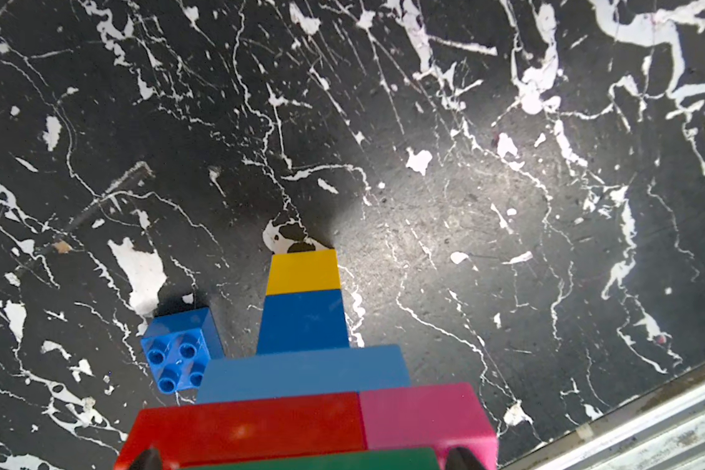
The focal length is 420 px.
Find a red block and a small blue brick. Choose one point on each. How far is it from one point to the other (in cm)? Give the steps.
Red block: pixel (304, 425), depth ≈ 10.5 cm
Small blue brick: pixel (333, 371), depth ≈ 12.5 cm
Difference in the image plane ≈ 1.1 cm
Depth difference = 12.5 - 10.5 = 2.0 cm
Distance = √(difference in the image plane² + depth difference²) = √(1.1² + 2.0²) = 2.3 cm
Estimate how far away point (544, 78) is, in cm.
17.8
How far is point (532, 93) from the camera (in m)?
0.180
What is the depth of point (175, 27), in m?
0.172
